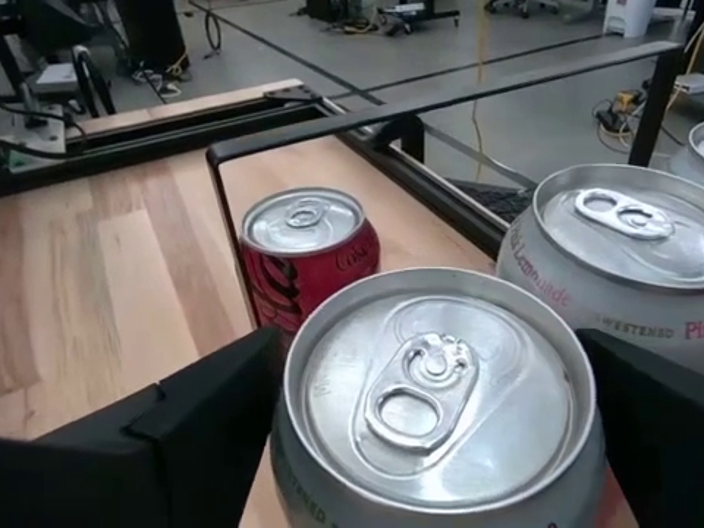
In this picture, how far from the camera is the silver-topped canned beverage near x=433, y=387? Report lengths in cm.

8.4 cm or so.

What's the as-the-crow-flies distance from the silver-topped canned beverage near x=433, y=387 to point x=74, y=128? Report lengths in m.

They're about 0.639 m apart.

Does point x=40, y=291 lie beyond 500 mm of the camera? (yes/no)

no

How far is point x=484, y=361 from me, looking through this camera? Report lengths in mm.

89 mm, roughly.

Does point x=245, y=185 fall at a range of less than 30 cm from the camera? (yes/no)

no

